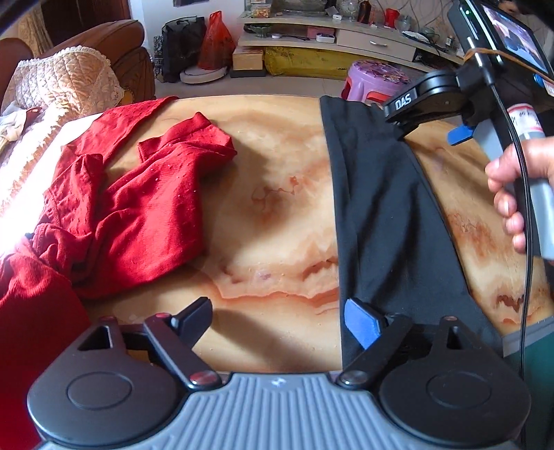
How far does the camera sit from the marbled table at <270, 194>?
0.210 m or so.
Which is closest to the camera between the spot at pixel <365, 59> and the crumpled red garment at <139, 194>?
Going with the crumpled red garment at <139, 194>.
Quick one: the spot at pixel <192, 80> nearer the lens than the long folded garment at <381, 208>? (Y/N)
N
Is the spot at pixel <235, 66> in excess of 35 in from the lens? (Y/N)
Y
